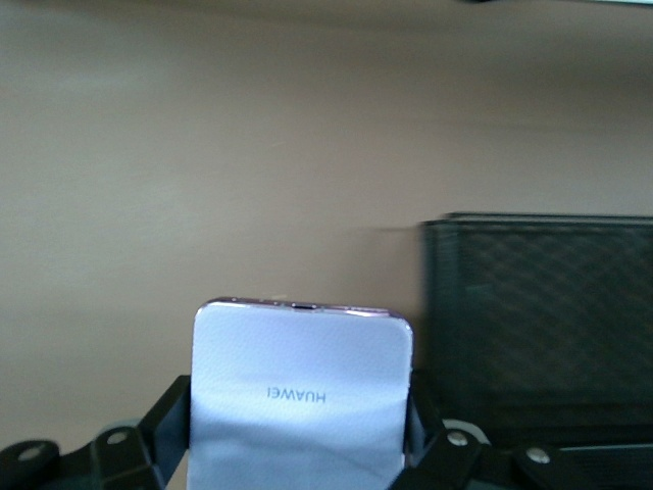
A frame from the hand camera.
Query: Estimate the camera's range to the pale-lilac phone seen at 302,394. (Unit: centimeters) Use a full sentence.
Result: In camera coordinates, the pale-lilac phone seen at 302,394 has a depth of 13.4 centimeters.
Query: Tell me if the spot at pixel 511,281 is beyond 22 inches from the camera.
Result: no
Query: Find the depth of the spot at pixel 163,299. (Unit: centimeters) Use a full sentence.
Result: Seen from the camera, the spot at pixel 163,299 lies at a depth of 34.7 centimeters.
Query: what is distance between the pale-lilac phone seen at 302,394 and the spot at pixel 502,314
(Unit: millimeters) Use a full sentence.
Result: As the crow flies, the pale-lilac phone seen at 302,394 to the spot at pixel 502,314 is 288 millimeters.
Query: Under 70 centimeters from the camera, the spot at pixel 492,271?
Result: yes
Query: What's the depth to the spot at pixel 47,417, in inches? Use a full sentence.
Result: In this image, the depth of the spot at pixel 47,417 is roughly 13.2 inches.
